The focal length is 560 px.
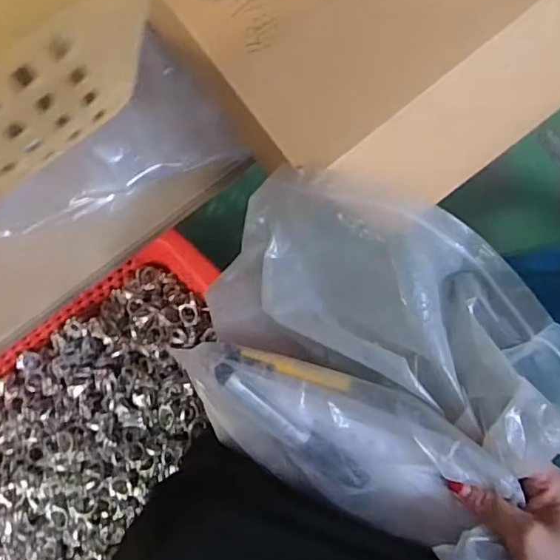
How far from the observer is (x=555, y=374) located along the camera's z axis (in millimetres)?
368

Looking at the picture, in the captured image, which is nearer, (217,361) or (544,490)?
(544,490)

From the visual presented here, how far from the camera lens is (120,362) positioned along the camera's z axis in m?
0.620

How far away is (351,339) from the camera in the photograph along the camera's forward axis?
1.250 ft

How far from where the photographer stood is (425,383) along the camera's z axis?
0.380 m

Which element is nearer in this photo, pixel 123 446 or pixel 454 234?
pixel 454 234

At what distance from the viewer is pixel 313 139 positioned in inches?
15.05

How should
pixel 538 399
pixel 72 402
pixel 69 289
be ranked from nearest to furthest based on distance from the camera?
pixel 538 399 < pixel 69 289 < pixel 72 402

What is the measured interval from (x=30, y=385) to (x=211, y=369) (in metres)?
0.311

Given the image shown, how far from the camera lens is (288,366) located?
0.392 m

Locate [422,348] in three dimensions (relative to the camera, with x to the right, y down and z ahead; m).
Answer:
(0.093, 0.045, 0.361)

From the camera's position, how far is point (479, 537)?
35.5 cm

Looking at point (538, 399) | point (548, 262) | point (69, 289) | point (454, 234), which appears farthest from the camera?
point (548, 262)

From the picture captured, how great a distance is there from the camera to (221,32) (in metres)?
0.380

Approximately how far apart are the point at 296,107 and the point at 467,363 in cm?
21.1

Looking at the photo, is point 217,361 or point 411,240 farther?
point 217,361

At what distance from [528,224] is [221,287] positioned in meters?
0.610

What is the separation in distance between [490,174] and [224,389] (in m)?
0.628

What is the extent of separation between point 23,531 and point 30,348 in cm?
19.1

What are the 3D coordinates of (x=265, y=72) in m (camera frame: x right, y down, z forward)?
(-0.010, -0.142, 0.383)

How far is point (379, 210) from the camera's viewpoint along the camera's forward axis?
0.358 meters

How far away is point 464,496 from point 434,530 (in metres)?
0.054

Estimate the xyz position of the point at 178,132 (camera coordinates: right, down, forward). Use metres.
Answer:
(-0.085, -0.125, 0.471)
